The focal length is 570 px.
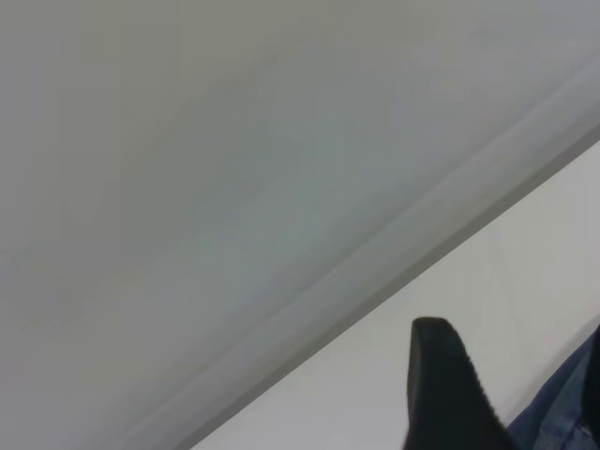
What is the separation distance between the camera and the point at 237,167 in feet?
1.60

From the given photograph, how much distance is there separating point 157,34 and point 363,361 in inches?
16.43

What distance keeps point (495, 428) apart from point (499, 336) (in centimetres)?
56.5

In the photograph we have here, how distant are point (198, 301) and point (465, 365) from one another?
1.615ft

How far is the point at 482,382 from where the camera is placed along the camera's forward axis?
59.5cm

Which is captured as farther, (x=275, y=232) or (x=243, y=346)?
(x=243, y=346)

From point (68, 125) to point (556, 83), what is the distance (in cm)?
50.6

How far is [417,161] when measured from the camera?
604 mm

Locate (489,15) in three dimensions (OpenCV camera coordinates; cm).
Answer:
(16.6, -19.5, 52.3)

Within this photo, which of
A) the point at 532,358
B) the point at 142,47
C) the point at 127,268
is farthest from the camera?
the point at 532,358

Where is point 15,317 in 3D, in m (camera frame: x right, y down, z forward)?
(-0.239, 0.071, 0.477)

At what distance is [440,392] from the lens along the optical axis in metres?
0.09

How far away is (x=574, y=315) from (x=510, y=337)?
0.07m

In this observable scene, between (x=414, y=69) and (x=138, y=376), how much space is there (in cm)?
41.2

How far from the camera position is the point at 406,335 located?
648 millimetres

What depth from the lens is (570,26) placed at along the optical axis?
23.10 inches

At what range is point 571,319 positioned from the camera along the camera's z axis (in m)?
0.60

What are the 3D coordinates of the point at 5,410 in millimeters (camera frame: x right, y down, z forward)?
(-281, 167, 541)

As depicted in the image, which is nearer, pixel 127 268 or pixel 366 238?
pixel 127 268

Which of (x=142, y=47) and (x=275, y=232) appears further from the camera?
(x=275, y=232)

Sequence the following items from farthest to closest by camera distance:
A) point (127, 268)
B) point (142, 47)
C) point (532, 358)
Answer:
point (532, 358) > point (127, 268) > point (142, 47)

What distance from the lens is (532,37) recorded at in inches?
22.42

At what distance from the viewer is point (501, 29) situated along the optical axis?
0.54 meters
